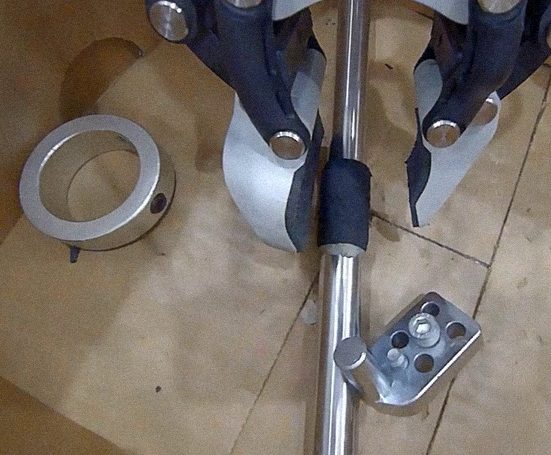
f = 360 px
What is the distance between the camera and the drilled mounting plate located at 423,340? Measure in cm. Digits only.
40.6
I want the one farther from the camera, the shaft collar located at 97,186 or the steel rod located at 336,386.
shaft collar
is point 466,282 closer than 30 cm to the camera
no
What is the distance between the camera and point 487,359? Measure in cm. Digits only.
46.1
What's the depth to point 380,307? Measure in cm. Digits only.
50.4
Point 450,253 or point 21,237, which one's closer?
point 450,253
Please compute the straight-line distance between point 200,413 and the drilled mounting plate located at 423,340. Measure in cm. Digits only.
30.8
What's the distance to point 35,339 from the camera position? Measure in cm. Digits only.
55.2
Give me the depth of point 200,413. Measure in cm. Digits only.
49.0
